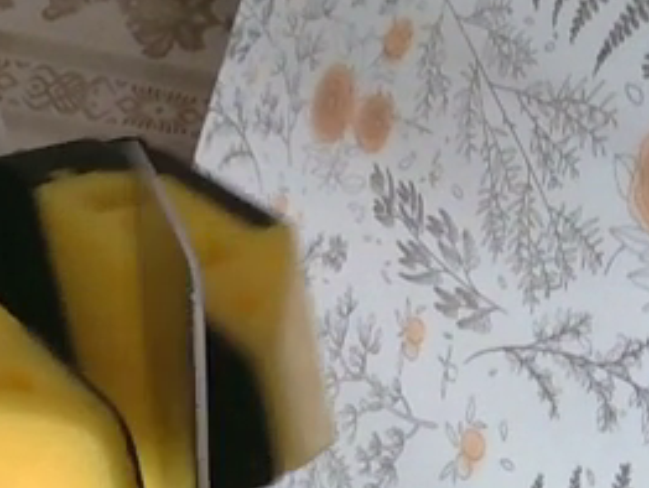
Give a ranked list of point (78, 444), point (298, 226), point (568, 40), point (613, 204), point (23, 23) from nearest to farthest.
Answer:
1. point (78, 444)
2. point (613, 204)
3. point (568, 40)
4. point (298, 226)
5. point (23, 23)

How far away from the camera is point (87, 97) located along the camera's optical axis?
65.6 cm

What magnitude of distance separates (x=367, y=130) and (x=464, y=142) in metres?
0.071

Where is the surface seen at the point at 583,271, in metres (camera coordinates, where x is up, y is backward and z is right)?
(-0.009, -0.345, 0.087)

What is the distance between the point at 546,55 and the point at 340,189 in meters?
0.140

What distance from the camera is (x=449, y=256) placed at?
1.332 feet

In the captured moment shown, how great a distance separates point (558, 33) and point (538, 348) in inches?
4.53

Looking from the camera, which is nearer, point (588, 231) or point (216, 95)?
point (588, 231)

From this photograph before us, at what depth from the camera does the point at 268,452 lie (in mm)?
110

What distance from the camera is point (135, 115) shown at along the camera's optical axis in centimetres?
67.7

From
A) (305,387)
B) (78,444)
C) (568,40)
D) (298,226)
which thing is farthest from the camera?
(298,226)

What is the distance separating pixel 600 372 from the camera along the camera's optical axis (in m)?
0.334

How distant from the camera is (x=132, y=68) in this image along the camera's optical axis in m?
0.661

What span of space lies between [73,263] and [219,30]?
55.6 centimetres

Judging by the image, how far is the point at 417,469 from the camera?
1.337 ft

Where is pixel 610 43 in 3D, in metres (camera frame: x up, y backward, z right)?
(0.068, -0.346, 0.096)

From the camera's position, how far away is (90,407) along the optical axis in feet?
0.313

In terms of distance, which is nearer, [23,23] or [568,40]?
[568,40]

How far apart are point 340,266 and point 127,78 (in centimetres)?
26.8

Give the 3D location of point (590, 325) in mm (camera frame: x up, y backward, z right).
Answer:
(-28, -339, 88)

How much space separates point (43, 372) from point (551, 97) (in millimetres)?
297

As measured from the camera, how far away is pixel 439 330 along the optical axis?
0.405 m
